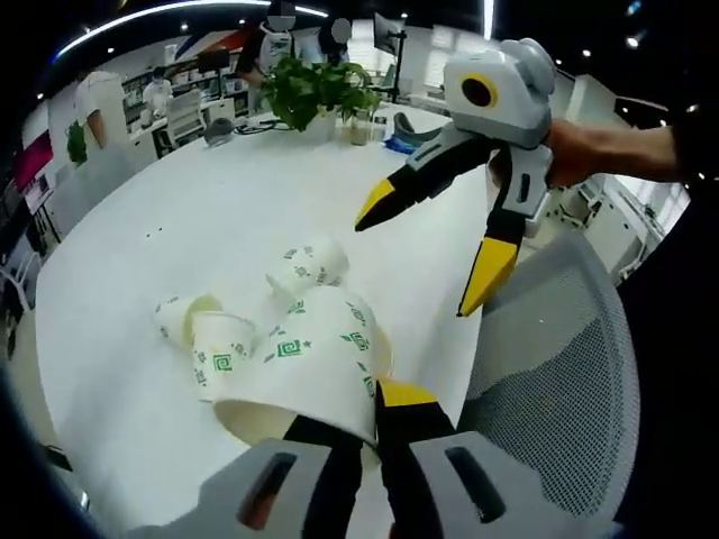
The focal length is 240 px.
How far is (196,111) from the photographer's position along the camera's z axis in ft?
5.741

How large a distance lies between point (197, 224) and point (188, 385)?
1.032 feet

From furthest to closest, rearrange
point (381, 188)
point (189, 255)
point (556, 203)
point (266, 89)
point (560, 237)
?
point (556, 203) > point (266, 89) > point (189, 255) > point (560, 237) > point (381, 188)

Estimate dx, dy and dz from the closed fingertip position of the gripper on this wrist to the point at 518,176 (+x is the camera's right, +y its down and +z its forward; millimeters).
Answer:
(106, -113, 3)

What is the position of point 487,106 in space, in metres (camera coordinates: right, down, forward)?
(0.085, -0.114, 0.121)

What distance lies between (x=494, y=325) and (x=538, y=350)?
0.089 metres

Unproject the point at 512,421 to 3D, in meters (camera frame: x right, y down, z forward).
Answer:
(0.159, 0.163, 0.180)

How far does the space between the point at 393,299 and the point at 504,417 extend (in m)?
0.209

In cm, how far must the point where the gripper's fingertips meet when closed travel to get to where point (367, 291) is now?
19.2

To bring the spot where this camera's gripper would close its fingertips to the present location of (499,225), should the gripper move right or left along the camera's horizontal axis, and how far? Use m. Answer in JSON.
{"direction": "right", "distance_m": 0.084}

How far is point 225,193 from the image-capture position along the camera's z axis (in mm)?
450

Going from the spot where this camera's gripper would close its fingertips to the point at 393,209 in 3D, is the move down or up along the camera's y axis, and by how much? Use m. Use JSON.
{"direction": "up", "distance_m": 0.103}

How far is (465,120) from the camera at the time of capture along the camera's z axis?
15.1 cm

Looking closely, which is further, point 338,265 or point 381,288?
point 381,288

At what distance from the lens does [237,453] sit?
15.8 cm

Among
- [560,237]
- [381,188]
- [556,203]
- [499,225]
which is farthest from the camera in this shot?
[556,203]

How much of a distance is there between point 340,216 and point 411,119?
1084mm

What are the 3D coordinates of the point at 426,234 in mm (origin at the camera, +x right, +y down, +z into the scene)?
(109, -64, 412)

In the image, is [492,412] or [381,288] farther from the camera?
[381,288]

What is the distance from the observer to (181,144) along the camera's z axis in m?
1.793

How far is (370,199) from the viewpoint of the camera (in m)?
0.200

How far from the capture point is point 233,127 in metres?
0.713

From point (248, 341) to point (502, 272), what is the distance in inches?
8.65

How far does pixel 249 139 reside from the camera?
71.8 centimetres

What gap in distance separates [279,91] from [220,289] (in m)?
0.607

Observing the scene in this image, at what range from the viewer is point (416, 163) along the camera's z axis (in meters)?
0.187

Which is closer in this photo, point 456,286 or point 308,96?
point 456,286
